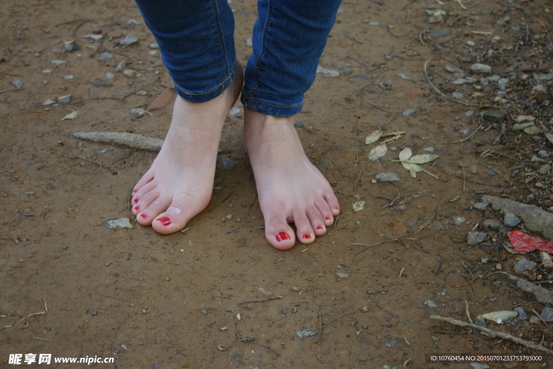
how wide would u say the dry stick at (442, 93) is
Answer: Roughly 6 millimeters.
How far off is the dry stick at (442, 93) from whoever took this picture?
Answer: That's 783 millimeters.
